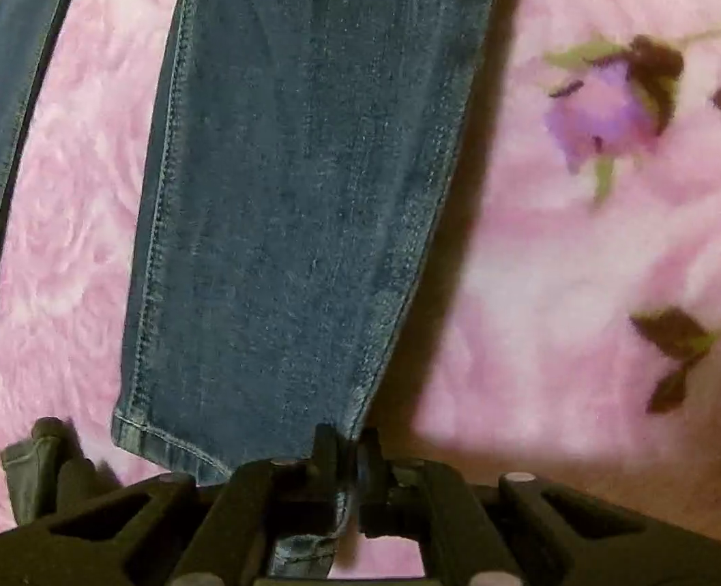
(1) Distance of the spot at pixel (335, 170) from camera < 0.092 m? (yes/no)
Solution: No
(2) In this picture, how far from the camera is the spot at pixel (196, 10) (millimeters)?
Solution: Relative to the camera, the spot at pixel (196, 10) sits at a depth of 198 mm.
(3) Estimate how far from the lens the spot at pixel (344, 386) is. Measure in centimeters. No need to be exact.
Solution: From where the picture was taken, the spot at pixel (344, 386) is about 18 cm away.
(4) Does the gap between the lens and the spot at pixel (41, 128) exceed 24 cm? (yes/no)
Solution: Yes
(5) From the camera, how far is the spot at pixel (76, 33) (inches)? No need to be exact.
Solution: Along the camera's viewing axis, the spot at pixel (76, 33) is 11 in out.
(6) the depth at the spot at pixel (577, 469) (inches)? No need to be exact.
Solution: The spot at pixel (577, 469) lies at roughly 6 in from the camera.
